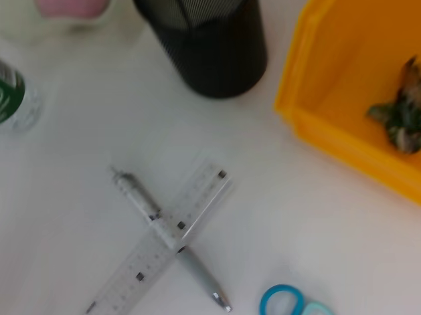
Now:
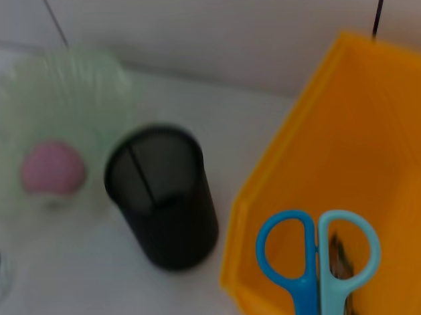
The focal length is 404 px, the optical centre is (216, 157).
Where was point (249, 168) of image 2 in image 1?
out of view
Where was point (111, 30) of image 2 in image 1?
out of view
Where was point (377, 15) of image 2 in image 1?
out of view
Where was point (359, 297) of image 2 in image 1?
out of view
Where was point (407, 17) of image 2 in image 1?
out of view
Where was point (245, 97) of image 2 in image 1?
out of view
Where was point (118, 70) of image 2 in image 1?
out of view
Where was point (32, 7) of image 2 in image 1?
out of view
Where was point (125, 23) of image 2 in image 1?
out of view
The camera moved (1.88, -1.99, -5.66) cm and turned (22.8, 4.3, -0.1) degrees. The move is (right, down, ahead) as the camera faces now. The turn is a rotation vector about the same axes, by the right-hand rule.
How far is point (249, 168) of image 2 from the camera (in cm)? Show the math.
Match in image 1: out of view, so can't triangulate
Estimated depth: about 45.8 cm
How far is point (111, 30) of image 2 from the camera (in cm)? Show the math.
Match in image 1: out of view, so can't triangulate
Estimated depth: about 51.5 cm
